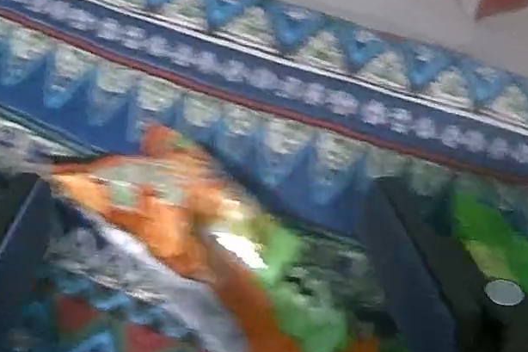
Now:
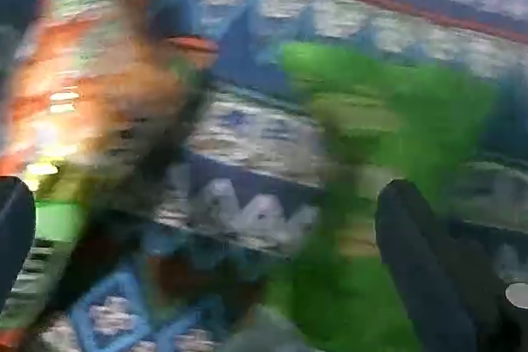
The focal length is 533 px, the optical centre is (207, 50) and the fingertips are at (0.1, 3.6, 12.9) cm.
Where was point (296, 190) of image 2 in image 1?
[348, 307]
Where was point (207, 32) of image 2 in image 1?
[271, 176]
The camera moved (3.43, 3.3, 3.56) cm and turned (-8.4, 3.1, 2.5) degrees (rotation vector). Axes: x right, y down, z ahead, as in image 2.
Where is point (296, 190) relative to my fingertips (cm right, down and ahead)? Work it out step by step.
In image 1: (348, 307)
Lens distortion: too large to triangulate
Depth by eye ≈ 20.3 cm
Right of the camera ≈ 3.5 cm
Down from the camera ≈ 5.5 cm
From the fingertips = (right, down, depth) − fingertips = (3.5, 5.5, 20.3) − (0.1, 3.6, 12.9) = (3.4, 1.9, 7.4) cm
Between the fingers? no
